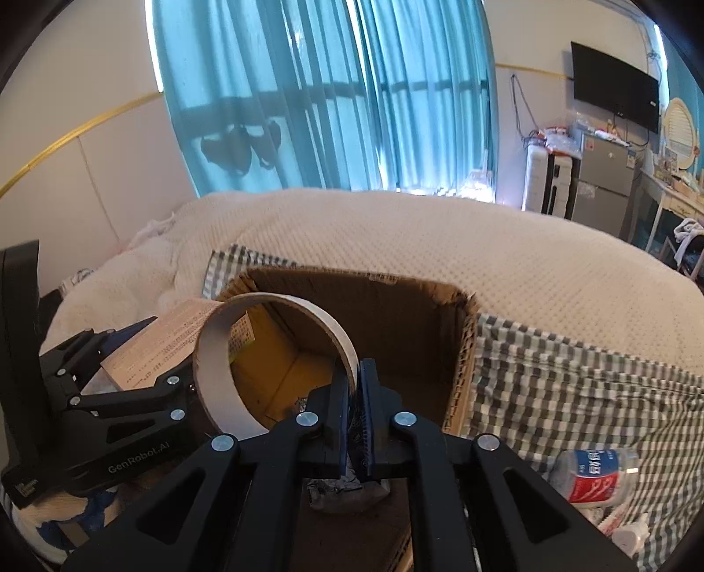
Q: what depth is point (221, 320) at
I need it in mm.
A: 125 mm.
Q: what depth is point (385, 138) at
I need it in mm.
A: 1867 mm.
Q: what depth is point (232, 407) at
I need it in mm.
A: 126 mm.
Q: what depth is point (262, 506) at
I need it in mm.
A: 43 mm.
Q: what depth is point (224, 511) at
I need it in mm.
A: 45 mm.
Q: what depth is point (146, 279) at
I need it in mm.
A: 368 mm.
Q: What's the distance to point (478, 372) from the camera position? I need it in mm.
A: 242 mm.
